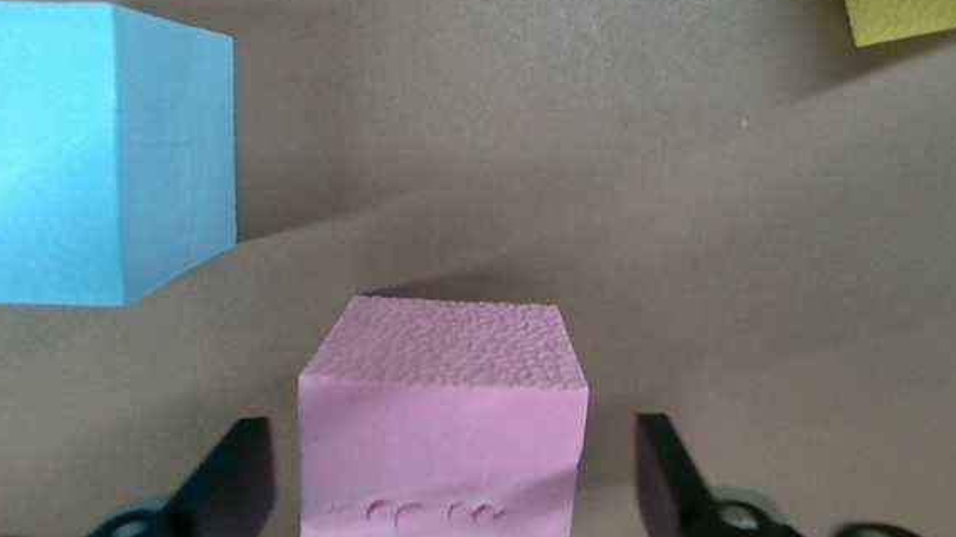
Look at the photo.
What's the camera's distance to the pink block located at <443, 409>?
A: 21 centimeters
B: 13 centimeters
B
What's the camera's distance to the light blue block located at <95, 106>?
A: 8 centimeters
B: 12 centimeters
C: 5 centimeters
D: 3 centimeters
B
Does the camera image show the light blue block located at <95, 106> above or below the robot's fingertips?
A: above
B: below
A
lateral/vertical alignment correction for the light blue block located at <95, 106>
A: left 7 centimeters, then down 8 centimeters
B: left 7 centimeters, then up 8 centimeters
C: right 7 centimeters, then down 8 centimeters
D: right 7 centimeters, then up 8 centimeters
B
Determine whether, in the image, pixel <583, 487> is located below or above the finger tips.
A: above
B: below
B
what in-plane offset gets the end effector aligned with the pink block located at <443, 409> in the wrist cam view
Left 0 centimeters, then up 2 centimeters.
